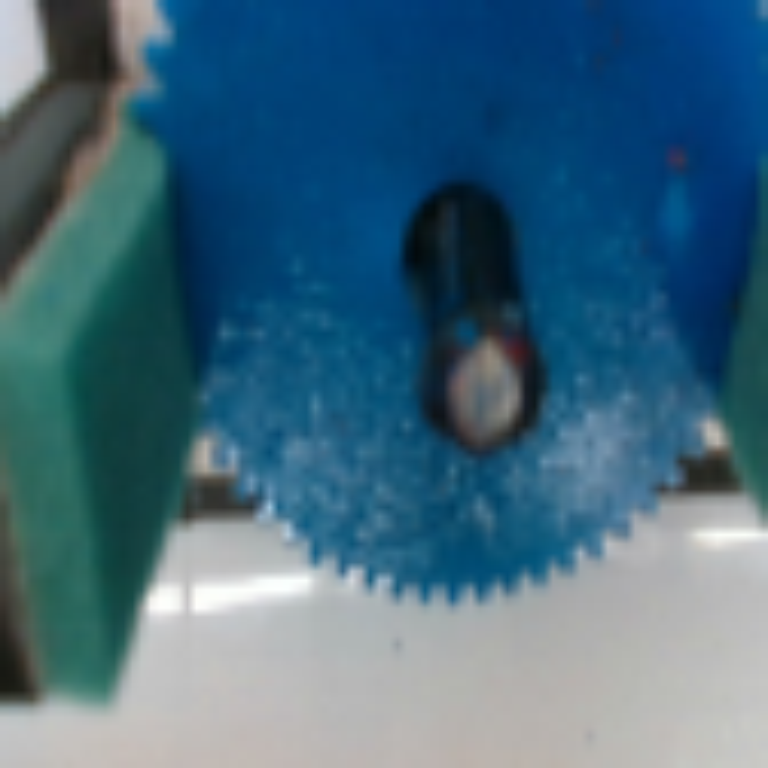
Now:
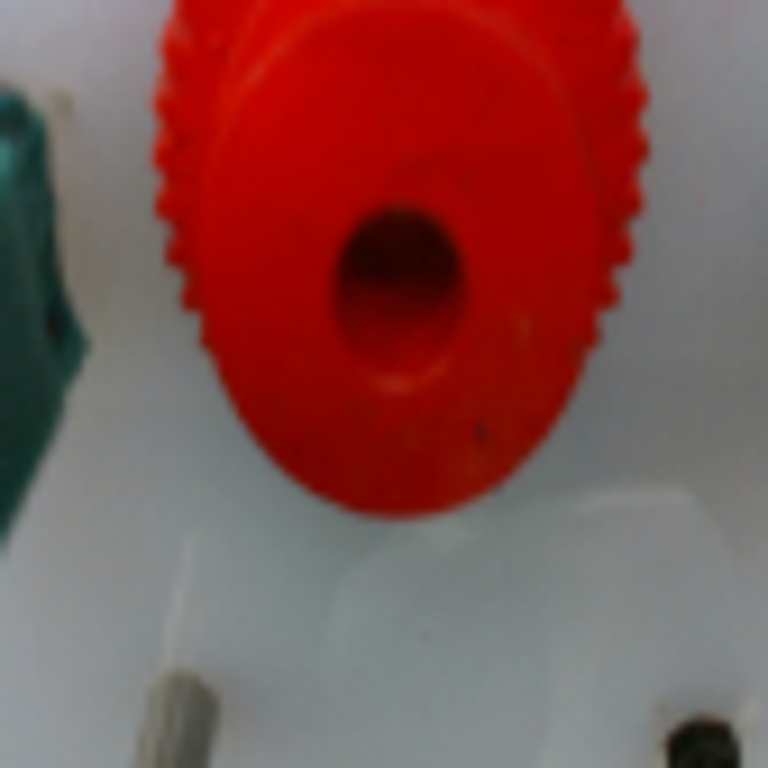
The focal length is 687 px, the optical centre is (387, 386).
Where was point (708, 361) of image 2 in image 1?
out of view
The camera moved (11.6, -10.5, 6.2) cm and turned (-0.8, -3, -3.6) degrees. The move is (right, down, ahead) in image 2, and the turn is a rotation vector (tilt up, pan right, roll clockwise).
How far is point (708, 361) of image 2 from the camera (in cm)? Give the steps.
Same point in image 1: out of view, so can't triangulate
Depth by eye ≈ 21.4 cm
